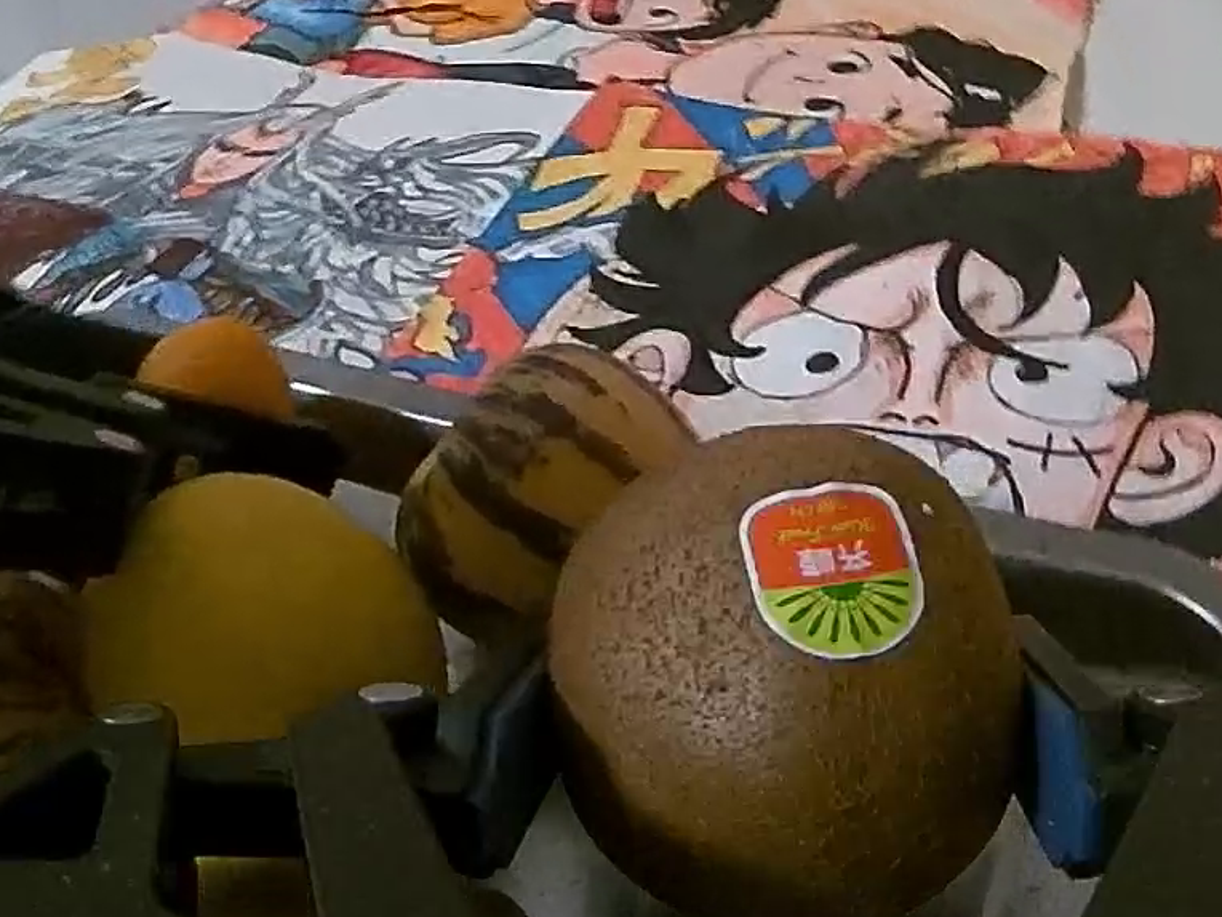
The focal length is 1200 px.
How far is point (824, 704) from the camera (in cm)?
10.4
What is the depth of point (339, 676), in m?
0.145
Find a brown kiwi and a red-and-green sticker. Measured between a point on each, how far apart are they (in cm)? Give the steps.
Brown kiwi: at (808, 786), depth ≈ 10.3 cm
Red-and-green sticker: at (834, 568), depth ≈ 11.1 cm
Difference across the image ≈ 1.9 cm
Depth difference = 11.1 - 10.3 = 0.8 cm
Total distance = sqrt(difference across the image^2 + depth difference^2) = sqrt(1.9^2 + 0.8^2) = 2.1 cm
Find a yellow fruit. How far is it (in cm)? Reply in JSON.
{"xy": [248, 605], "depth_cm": 14.5}
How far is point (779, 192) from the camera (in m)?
0.314
